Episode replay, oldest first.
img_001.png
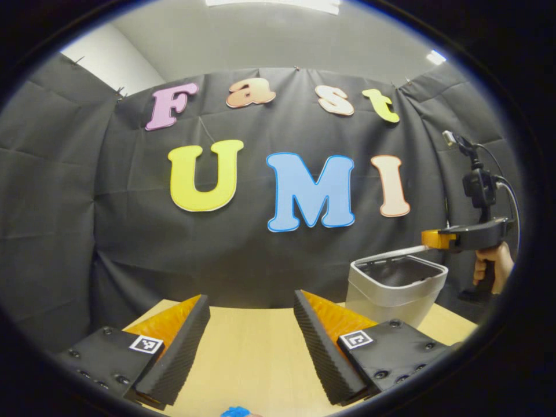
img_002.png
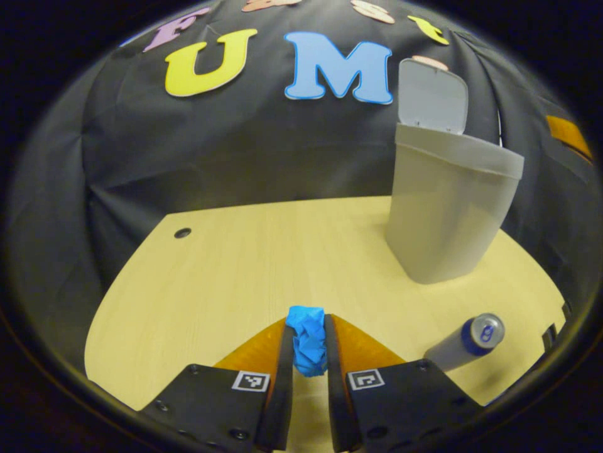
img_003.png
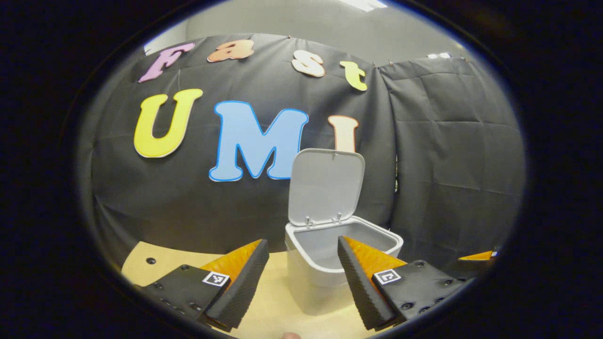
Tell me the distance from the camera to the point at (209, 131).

The depth of the point at (209, 131) is 0.468m.

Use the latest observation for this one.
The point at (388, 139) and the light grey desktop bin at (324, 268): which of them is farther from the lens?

Of the pair the point at (388, 139) and the light grey desktop bin at (324, 268), the one farther out is the point at (388, 139).

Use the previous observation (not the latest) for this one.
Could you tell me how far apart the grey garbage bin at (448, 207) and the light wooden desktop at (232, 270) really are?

A string stretched from the grey garbage bin at (448, 207) to the light wooden desktop at (232, 270) would measure 0.444m.

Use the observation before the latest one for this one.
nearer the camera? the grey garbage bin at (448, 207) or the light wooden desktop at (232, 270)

Of the two, the grey garbage bin at (448, 207) and the light wooden desktop at (232, 270), the one nearest the camera is the grey garbage bin.

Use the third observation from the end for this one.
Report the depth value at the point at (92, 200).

The estimated depth of the point at (92, 200) from the camera is 0.588m.

